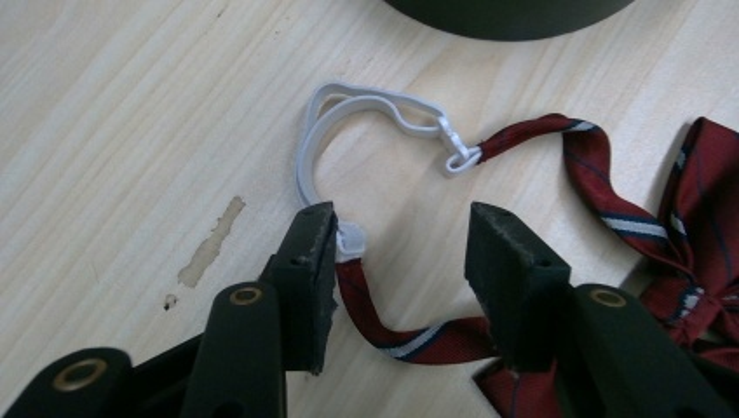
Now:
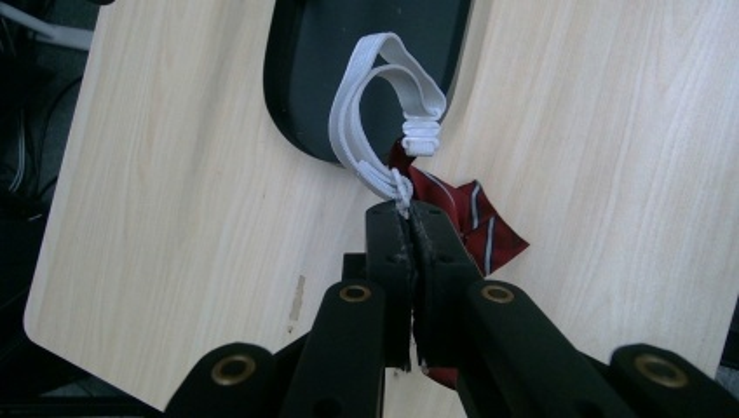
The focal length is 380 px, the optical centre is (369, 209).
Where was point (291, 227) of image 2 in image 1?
[255, 94]
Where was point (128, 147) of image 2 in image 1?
out of view
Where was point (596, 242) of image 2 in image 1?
out of view
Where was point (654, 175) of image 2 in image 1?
out of view
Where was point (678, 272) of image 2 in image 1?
out of view
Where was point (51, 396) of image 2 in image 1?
out of view
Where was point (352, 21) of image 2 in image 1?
out of view
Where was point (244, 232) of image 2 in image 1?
[148, 71]
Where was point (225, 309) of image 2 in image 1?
[38, 212]
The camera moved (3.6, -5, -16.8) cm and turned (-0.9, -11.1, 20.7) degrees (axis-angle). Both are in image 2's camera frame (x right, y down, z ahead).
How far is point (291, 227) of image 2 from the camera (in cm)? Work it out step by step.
In image 1: (255, 94)
Lens distortion: small
Corrected for the turn = (255, 94) rotated by (0.9, 11.1, -20.7) degrees = (298, 126)
Disparity in y = 126 − 227 = -101 px
Pixels from centre = 126 − 209 = -83 px
Depth = (focal length × move down − pixels from centre × move ahead) ÷ disparity = (380 × (-5) − (-83) × (-16.8)) ÷ (-101) = (-1900 − 1394.4) ÷ (-101) = -3294.4 ÷ (-101) = 32.6 cm
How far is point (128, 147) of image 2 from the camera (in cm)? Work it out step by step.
In image 1: out of view, so can't triangulate
Estimated depth ≈ 38.6 cm
